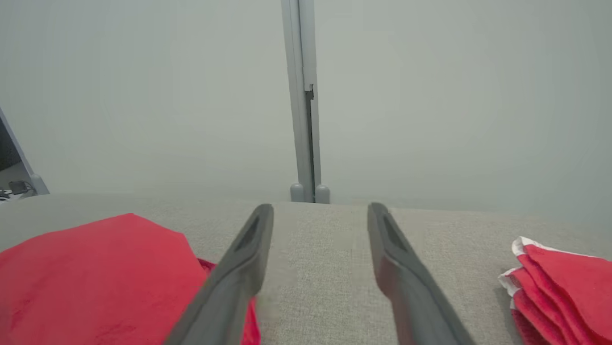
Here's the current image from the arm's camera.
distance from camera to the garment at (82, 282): 21.6 cm.
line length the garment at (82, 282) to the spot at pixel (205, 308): 21.8 cm.
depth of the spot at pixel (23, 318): 19.9 cm.
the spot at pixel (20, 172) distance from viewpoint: 173.2 cm.
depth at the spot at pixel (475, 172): 66.0 cm.
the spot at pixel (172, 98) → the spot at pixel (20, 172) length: 174.0 cm.
